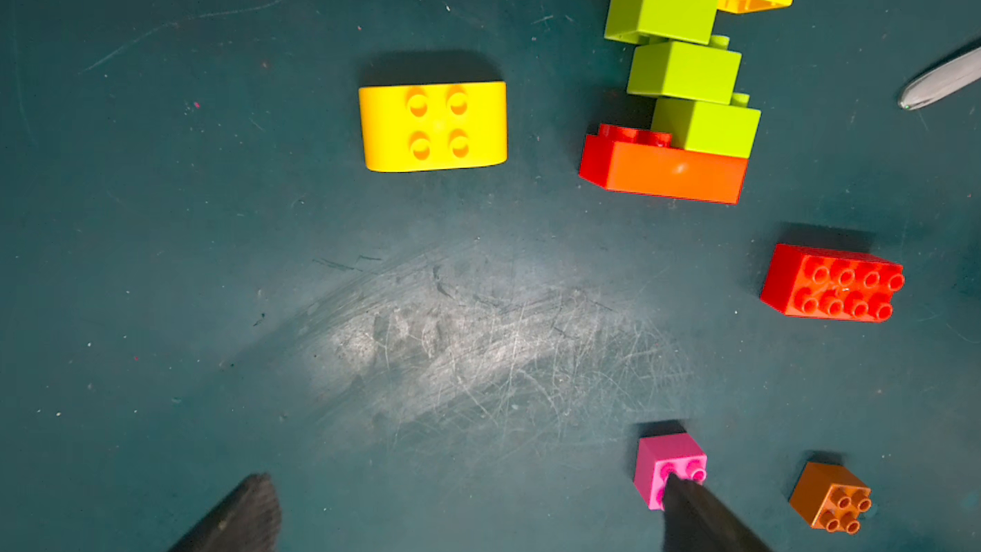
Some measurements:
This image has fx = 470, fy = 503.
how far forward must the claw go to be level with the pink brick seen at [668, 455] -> 4.8 inches
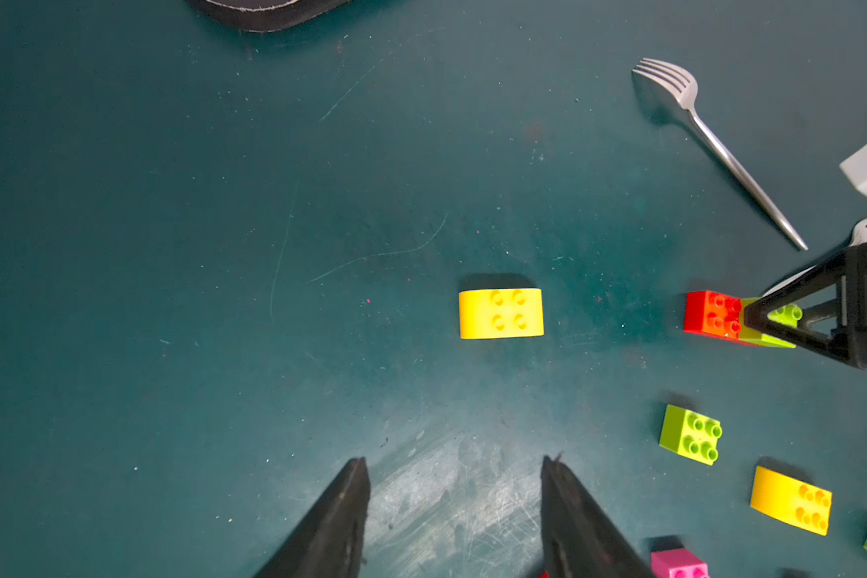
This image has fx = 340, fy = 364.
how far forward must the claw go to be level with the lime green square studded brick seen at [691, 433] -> 4.6 inches
